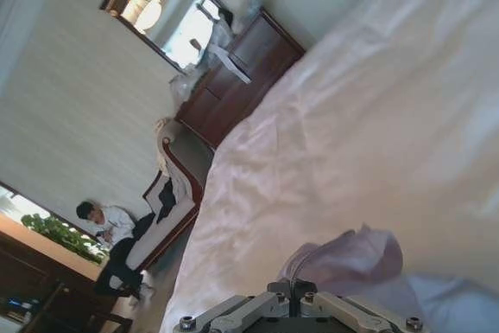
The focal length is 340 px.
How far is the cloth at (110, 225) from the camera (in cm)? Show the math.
Real span: about 41.3 cm
Opposite edges: (96, 234), (128, 215)
Apparent span = sqrt((128 - 96)^2 + (234 - 215)^2) = 37 px
Depth = focal length * real span / apparent span = 340 * 41.3 / 37 = 379.5 cm
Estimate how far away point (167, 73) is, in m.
3.26
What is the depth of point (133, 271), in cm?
357.8
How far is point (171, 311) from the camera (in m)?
0.75
